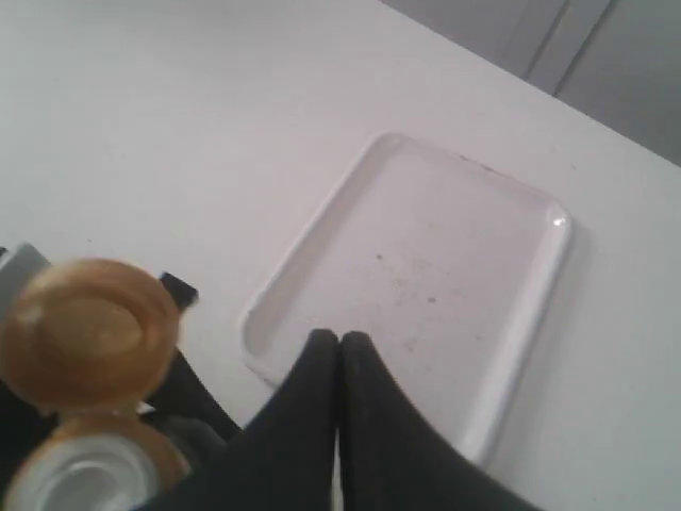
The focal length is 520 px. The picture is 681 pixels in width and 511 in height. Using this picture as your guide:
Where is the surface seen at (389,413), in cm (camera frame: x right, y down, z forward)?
(0.8, 2.8, 8.3)

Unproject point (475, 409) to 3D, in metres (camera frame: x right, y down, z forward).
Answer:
(0.097, 0.125, 0.374)

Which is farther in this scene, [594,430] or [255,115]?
[255,115]

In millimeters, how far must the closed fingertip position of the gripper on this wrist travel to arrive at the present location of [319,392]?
32

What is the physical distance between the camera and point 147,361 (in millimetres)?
135

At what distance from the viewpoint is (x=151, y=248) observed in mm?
420

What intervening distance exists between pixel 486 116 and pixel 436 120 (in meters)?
0.05

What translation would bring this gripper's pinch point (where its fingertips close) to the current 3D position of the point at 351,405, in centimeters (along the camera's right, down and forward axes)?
(0.3, -0.3, -3.3)

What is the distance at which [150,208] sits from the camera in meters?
0.44

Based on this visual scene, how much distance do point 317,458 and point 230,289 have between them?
347 mm

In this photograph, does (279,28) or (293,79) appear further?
(279,28)

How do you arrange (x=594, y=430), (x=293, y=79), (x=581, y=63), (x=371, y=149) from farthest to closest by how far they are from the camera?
1. (x=581, y=63)
2. (x=293, y=79)
3. (x=371, y=149)
4. (x=594, y=430)

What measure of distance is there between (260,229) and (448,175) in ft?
0.58

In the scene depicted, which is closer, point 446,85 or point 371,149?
point 371,149

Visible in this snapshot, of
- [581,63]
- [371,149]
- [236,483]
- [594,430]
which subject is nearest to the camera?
[236,483]

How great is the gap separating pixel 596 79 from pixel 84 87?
0.82 m

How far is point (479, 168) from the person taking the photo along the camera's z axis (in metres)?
0.49

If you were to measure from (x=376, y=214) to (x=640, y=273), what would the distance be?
0.23m

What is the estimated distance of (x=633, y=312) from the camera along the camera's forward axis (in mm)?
424

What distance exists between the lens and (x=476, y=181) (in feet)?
1.57

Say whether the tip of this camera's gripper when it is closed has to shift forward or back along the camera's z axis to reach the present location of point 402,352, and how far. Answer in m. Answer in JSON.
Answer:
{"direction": "forward", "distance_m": 0.271}

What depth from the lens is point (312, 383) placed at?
0.09 metres

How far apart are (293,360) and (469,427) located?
0.434 ft

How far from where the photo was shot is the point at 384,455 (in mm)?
71

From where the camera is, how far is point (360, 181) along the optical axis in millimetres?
467

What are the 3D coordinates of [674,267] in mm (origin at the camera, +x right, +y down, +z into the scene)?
(284, 29, 448)

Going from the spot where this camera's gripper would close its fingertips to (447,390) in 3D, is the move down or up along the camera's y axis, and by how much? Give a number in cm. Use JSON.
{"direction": "down", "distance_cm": 8.1}
